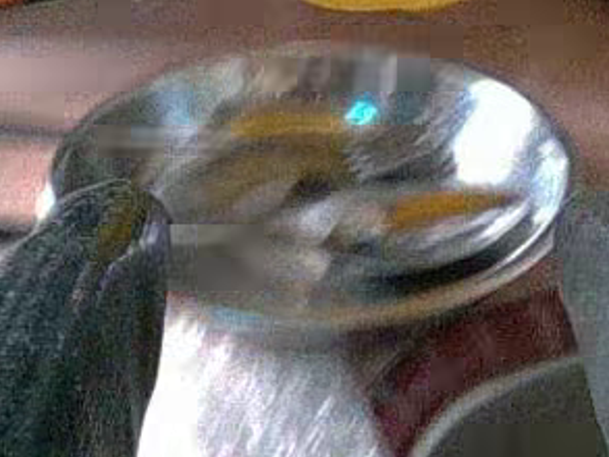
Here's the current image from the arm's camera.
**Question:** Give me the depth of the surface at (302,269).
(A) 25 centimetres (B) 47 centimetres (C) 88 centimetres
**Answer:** A

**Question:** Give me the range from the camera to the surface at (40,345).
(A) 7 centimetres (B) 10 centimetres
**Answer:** A

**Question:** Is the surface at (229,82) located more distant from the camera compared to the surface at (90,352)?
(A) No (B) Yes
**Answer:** B

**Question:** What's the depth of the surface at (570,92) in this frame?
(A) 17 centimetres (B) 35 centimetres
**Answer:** B

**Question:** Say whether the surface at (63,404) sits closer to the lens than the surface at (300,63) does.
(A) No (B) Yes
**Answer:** B

